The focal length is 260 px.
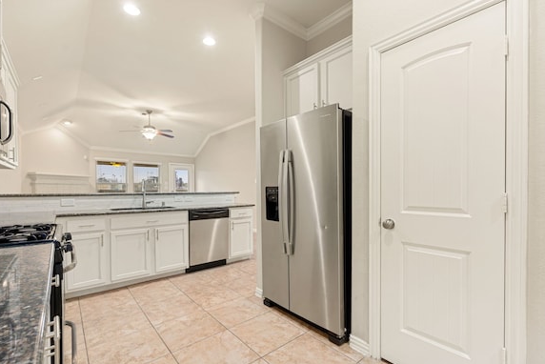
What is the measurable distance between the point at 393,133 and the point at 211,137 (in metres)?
7.57

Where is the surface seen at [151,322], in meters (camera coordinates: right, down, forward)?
(-1.04, 1.22, 2.25)

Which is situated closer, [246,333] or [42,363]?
[42,363]

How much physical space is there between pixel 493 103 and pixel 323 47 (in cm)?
213

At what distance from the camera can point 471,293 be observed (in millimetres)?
1375

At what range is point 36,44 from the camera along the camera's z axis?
2867 mm

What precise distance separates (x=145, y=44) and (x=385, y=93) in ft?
10.7

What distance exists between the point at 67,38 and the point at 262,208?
310cm

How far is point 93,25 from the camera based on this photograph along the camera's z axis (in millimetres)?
3135

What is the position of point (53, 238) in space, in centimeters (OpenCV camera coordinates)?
(-117, 31, 141)

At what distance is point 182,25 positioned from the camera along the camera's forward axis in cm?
308

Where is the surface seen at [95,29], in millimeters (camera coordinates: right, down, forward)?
(-2126, -1834, 3211)

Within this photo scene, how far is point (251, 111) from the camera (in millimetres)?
6432

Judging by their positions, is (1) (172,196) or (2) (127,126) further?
(2) (127,126)

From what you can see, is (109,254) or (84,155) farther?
(84,155)

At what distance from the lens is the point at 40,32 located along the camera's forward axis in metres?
2.73

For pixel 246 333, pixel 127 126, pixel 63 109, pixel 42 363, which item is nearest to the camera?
pixel 42 363

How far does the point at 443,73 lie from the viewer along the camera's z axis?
149 centimetres

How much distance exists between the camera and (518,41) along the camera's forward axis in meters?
1.25

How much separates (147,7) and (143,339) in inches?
124

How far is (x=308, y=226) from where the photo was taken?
2.10 meters

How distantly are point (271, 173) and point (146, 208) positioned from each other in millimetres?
2082

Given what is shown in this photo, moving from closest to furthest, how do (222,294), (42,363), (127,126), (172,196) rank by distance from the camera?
(42,363)
(222,294)
(172,196)
(127,126)
